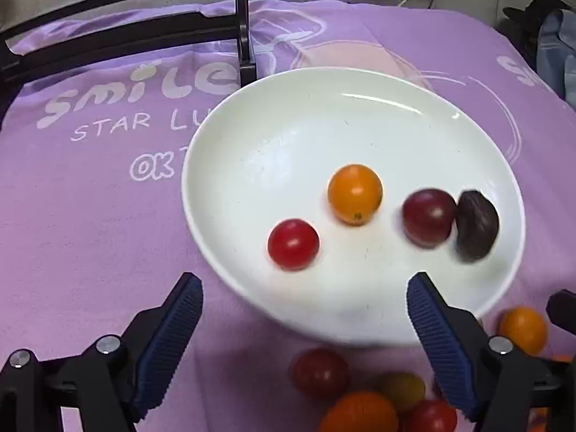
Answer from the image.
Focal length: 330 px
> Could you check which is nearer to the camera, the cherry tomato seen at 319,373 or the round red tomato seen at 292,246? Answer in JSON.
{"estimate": "cherry tomato"}
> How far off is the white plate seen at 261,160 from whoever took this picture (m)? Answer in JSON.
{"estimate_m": 0.261}
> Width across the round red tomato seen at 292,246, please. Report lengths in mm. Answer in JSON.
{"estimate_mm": 30}
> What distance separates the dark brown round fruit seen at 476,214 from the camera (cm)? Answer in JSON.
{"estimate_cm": 19.4}
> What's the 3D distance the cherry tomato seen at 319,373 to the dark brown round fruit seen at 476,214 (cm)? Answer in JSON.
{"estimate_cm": 13.5}
